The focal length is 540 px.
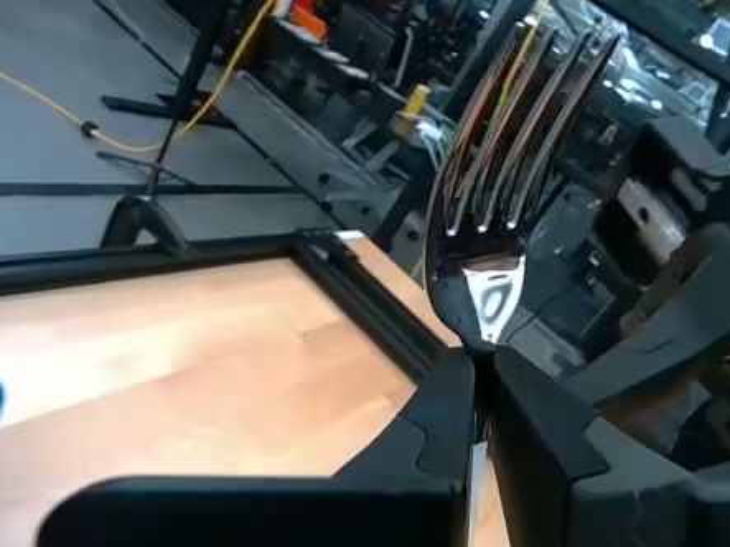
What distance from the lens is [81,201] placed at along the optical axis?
78.63 inches

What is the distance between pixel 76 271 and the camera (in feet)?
1.386

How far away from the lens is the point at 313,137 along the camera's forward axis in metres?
3.741

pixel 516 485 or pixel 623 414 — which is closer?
pixel 516 485

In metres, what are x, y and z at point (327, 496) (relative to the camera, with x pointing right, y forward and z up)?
(-0.002, 0.035, -0.015)

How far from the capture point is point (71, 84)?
2.672 metres

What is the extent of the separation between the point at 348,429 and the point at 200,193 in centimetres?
220.1

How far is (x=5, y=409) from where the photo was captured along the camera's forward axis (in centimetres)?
32.6

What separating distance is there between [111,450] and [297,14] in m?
2.344

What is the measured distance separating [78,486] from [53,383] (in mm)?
75

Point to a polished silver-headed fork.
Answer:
(496, 188)

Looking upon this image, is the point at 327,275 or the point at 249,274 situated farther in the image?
the point at 327,275

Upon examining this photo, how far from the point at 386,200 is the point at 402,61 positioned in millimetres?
776

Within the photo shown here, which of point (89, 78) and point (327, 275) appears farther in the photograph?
point (89, 78)

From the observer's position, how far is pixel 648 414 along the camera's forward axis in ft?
0.447

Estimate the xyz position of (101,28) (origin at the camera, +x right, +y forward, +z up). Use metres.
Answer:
(-1.599, 3.454, 1.499)

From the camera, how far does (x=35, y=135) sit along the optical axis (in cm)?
219.2

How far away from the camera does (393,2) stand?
3501 mm
